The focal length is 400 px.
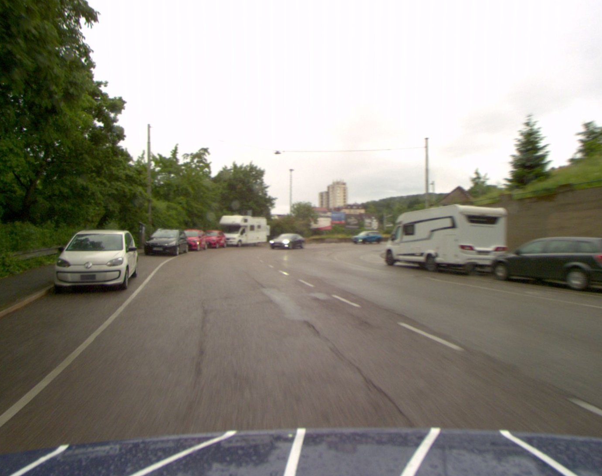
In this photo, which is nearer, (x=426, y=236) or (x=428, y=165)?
(x=426, y=236)

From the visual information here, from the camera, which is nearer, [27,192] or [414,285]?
[414,285]

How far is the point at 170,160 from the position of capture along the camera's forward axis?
118 ft

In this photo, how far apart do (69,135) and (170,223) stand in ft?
44.6

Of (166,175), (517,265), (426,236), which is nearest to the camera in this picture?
(517,265)

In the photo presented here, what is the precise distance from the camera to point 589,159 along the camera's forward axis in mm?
22498

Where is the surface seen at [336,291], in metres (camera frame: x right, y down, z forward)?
(0.92, 1.40, 10.40)

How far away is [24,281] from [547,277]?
48.3 feet

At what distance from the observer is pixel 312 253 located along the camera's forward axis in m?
30.5

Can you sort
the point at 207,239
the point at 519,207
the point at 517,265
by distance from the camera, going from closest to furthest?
the point at 517,265 < the point at 519,207 < the point at 207,239

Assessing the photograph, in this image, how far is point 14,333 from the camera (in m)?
6.60

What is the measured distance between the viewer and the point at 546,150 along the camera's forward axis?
24.0m

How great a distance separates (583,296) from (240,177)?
4149cm

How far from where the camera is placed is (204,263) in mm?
18239

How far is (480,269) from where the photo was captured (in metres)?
15.1

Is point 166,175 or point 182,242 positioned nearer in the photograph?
point 182,242

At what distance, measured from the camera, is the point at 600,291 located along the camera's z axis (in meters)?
11.1

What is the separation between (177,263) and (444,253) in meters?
11.6

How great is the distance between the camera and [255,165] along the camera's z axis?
50.2 metres

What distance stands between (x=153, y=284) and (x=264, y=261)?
30.0ft

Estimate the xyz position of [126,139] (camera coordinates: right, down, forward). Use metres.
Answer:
(-9.05, -5.13, 20.54)

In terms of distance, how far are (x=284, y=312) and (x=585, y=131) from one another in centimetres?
2633

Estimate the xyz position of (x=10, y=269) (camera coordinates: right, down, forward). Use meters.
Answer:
(-8.37, 0.88, 11.47)
